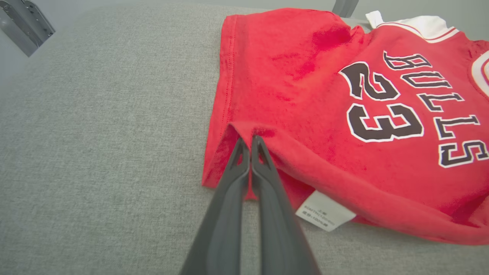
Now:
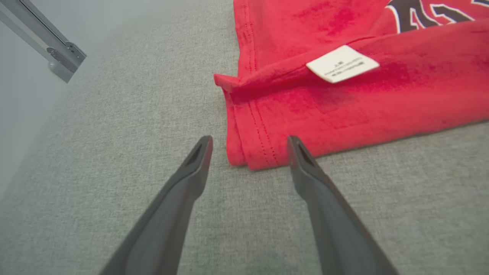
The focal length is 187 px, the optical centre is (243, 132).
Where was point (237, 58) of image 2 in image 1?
[216, 80]
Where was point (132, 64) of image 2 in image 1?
[111, 58]
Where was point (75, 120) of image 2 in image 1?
[39, 103]
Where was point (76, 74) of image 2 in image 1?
[43, 50]
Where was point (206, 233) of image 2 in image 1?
[167, 230]
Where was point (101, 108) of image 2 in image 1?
[71, 97]
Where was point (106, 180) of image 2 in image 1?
[72, 173]
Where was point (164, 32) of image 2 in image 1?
[149, 33]
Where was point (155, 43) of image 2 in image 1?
[138, 42]
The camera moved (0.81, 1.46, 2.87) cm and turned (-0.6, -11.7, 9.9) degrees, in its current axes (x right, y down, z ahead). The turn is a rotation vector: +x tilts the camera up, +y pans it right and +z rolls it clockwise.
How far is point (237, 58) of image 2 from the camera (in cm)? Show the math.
Match in image 1: (216, 80)
Lens distortion: small
Corrected for the turn = (216, 80) rotated by (0.6, 11.7, -9.9) degrees = (246, 81)
Shift in y = 81 − 58 = 23 px
Pixels from centre = 81 − 132 = -51 px
Depth = (focal length × move down − pixels from centre × move ahead) ÷ shift = (187 × 1.46 − (-51) × 2.87) ÷ 23 = (273.02 − (-146.37)) ÷ 23 = 419.39 ÷ 23 = 18.2 cm
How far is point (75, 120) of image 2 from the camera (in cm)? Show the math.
Match in image 1: (39, 103)
Lens distortion: too large to triangulate
Estimated depth ≈ 19.6 cm
